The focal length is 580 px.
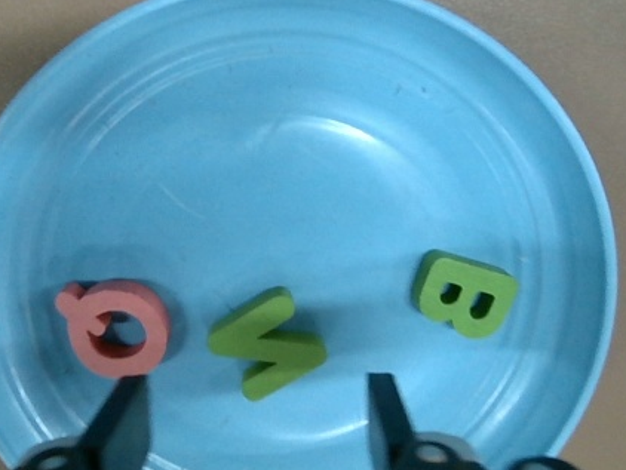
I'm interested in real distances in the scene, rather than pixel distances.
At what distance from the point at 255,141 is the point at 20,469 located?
105 millimetres

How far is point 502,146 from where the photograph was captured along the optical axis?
0.179 m

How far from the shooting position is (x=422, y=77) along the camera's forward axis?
0.556 feet

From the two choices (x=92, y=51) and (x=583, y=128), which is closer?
(x=92, y=51)

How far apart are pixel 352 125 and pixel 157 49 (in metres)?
0.062

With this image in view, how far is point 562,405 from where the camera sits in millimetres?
192

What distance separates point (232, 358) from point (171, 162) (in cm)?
6.9

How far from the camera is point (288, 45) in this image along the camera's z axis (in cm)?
16.3

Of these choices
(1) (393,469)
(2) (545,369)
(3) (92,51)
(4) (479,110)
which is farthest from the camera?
(2) (545,369)

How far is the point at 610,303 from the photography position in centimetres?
17.7

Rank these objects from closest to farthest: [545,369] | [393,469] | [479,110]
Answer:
[393,469], [479,110], [545,369]

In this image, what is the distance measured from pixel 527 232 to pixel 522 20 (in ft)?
0.223

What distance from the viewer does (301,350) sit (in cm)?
19.3

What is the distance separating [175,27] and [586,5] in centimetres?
12.8

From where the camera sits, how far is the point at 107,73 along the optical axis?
0.157 m

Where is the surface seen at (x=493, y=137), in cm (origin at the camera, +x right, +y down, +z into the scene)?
(5.6, -3.0, 17.7)

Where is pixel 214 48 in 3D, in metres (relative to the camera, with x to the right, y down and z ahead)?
(-0.028, -0.054, 0.161)

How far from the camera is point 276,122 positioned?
0.570 feet

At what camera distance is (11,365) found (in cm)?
17.9

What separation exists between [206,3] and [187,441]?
0.145 metres

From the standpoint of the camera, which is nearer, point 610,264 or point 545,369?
point 610,264

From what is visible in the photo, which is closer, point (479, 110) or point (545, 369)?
point (479, 110)

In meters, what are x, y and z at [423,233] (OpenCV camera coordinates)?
(0.036, -0.001, 0.191)
